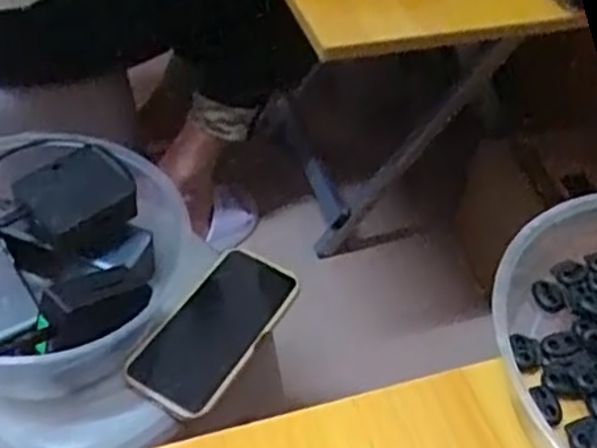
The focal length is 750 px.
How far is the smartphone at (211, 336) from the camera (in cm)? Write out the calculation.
Opposite edges: (263, 259), (156, 403)
Physical size across the view ≈ 15.3 cm
Size in pixels = √((263 - 156)² + (403 - 259)²) = 179 px
Depth = focal length × physical size / size in pixels = 750 × 15.3 / 179 = 64.1 cm
